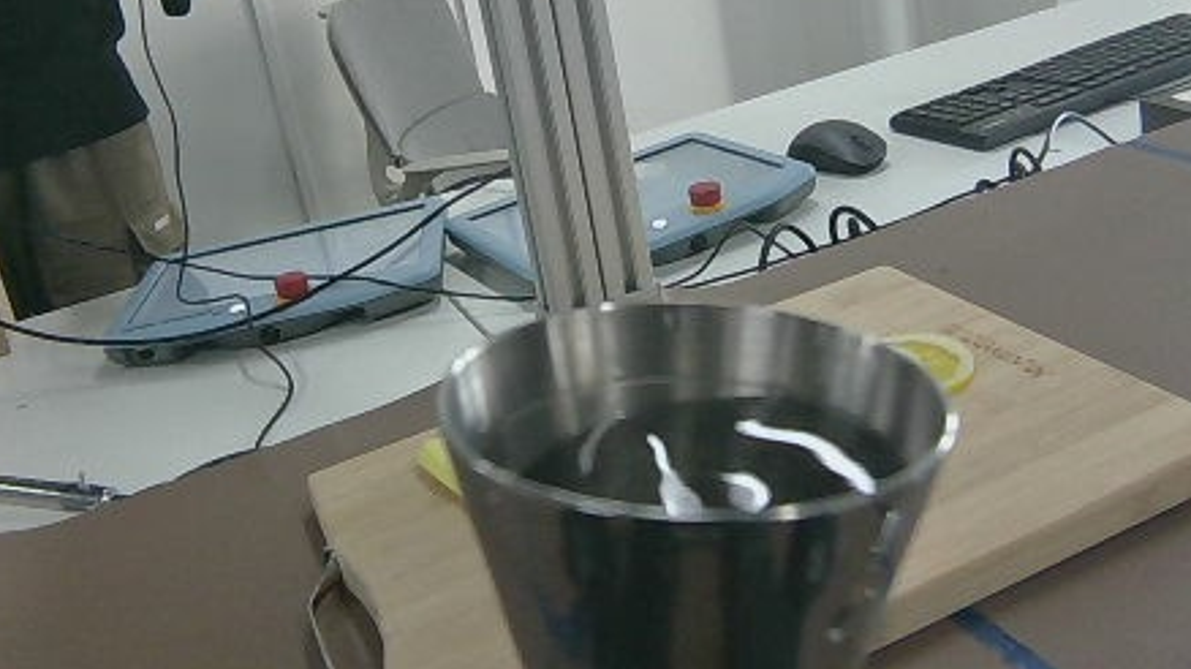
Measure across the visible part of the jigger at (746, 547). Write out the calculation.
Actual size ~ 6.1 cm
Edge pixels: (479, 547), (909, 547)
Size in pixels = 909 - 479 = 430 px
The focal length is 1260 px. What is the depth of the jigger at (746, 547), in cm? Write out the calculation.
Distance from the camera = focal length * actual size / size in pixels = 1260 * 6.1 / 430 = 17.9 cm
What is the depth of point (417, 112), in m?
2.20
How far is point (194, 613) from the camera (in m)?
0.53
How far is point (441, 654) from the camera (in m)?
0.45
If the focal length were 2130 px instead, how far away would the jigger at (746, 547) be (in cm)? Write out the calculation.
Distance from the camera = focal length * actual size / size in pixels = 2130 * 6.1 / 430 = 30.2 cm
